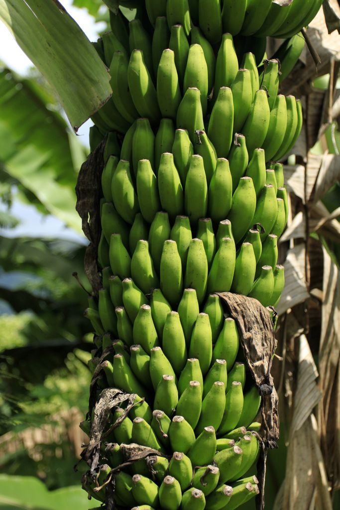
Test: the unripe banana at (142, 87) width greater than 2 inches? (Y/N)
N.
What depth does the camera see the unripe banana at (142, 87) at in inches? Answer in a sentence.
The unripe banana at (142, 87) is at a depth of 46.2 inches.
